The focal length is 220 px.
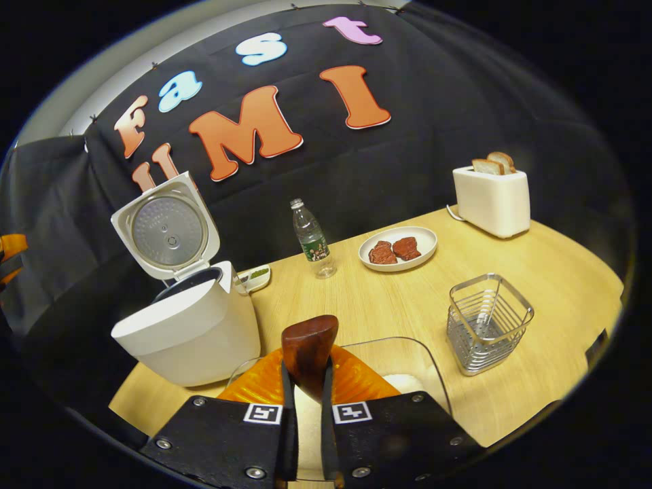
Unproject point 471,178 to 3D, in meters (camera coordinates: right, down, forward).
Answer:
(0.351, -0.177, 0.411)

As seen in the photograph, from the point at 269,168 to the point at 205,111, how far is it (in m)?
0.375

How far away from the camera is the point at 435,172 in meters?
0.669

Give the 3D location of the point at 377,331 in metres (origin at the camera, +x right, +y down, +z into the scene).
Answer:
(0.083, 0.152, 0.310)

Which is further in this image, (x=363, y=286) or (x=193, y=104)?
(x=193, y=104)

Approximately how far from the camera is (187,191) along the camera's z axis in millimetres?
389

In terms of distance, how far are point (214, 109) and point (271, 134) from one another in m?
0.264

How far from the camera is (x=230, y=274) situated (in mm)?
373

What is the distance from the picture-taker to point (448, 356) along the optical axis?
8.26 inches

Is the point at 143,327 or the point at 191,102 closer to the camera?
the point at 143,327

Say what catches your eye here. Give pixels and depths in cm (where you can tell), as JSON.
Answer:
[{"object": "white toaster", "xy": [492, 197]}, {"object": "small dish", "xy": [255, 274], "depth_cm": 69.7}, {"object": "water bottle", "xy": [310, 238]}, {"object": "clear glass container", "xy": [416, 350]}, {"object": "wire chopstick holder", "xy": [489, 322]}, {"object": "wooden spoon", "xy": [310, 347], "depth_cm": 8.8}]

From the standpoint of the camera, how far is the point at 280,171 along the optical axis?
2.226 feet

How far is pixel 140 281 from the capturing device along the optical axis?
755 millimetres

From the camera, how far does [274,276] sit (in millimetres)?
669

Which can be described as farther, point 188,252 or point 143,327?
point 188,252

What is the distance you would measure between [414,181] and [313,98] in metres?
0.473

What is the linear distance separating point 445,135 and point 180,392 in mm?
1117

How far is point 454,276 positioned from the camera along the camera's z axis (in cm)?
35.5
